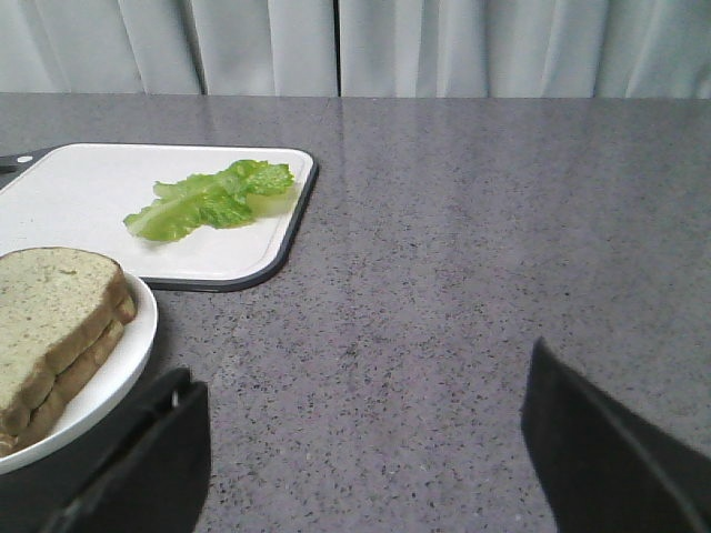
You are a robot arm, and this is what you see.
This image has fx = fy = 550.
Checking: how far is the spot at pixel column 563, row 235 from my camera right now (mm)? Just the number.
465

Tell me the distance from the viewpoint to the spot at pixel column 363, row 340. (Unit: mm) Just the number.
371

Find out if the spot at pixel column 563, row 392 is farther than 50 mm from the camera
True or false?
true

